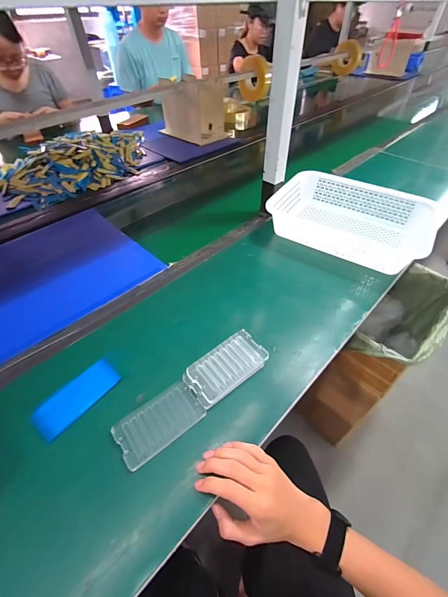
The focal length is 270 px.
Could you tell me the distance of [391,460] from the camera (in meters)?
0.957

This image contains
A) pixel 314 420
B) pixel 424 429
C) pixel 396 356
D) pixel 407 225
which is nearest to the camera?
pixel 396 356

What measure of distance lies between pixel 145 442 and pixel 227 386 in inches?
5.34

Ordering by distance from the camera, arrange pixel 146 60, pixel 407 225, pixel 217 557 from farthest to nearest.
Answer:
pixel 146 60, pixel 217 557, pixel 407 225

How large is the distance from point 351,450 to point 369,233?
2.570 ft

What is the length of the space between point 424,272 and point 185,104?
1.100 metres

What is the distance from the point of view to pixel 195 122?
1.136m

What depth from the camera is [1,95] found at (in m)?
1.216

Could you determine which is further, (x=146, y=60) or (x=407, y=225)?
(x=146, y=60)

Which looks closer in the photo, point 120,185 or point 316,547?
point 316,547

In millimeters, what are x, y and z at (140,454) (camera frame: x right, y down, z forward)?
(-110, 207, 364)

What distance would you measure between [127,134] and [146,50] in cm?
95.4

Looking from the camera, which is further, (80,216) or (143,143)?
(143,143)

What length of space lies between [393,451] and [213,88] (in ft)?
5.179

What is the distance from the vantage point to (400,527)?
0.916 meters

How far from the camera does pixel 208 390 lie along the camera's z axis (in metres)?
0.414

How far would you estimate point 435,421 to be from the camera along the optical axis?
3.798 ft

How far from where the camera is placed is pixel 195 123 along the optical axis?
1.139m

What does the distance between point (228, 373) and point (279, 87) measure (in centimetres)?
58.4

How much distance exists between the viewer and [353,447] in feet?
3.300

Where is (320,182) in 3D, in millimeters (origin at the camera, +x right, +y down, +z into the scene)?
(274, -331, 782)

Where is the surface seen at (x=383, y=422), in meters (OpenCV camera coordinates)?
(0.741, 0.575, 1.275)

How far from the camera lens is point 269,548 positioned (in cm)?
49.4
